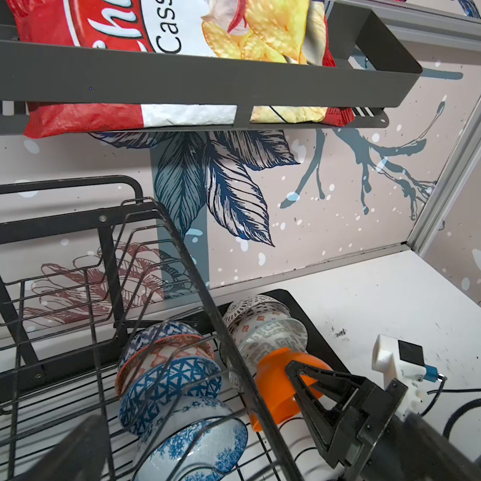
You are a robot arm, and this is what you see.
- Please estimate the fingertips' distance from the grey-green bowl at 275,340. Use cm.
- It measures 29.2 cm.
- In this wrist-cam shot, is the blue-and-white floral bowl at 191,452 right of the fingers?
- nope
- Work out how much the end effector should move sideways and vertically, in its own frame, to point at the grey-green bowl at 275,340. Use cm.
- To line the gripper up with the grey-green bowl at 275,340 in its own frame, it should move 3.6 cm right and 17.1 cm down.
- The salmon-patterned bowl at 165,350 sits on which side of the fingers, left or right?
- Left for the salmon-patterned bowl at 165,350.
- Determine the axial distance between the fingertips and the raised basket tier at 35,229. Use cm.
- Still 17.5 cm.
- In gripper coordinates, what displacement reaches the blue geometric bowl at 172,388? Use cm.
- Using the gripper's own axes, the move from the fingertips to the blue geometric bowl at 172,388 is 7.6 cm left, 15.7 cm down and 15.2 cm forward.
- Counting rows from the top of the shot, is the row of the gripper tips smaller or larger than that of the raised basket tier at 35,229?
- The row number is larger for the gripper tips.
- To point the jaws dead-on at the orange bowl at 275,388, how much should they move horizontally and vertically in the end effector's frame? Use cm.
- The sideways and vertical offset from the gripper's axis to the orange bowl at 275,388 is 3.0 cm right and 17.2 cm down.
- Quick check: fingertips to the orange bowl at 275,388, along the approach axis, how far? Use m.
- 0.163 m forward.
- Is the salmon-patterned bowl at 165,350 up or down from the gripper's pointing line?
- For pointing at the salmon-patterned bowl at 165,350, the required vertical shift in gripper coordinates is down.
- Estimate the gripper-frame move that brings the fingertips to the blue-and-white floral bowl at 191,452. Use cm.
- It's 5.5 cm left, 19.6 cm down and 11.5 cm forward in the gripper's frame.
